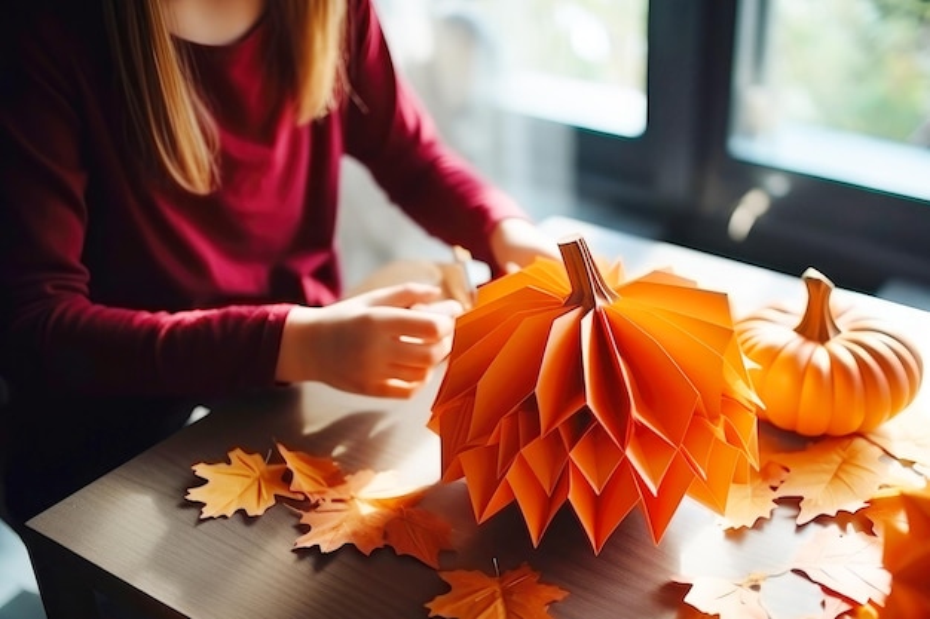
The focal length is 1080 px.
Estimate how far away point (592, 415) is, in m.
0.64
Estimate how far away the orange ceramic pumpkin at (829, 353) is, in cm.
71.3
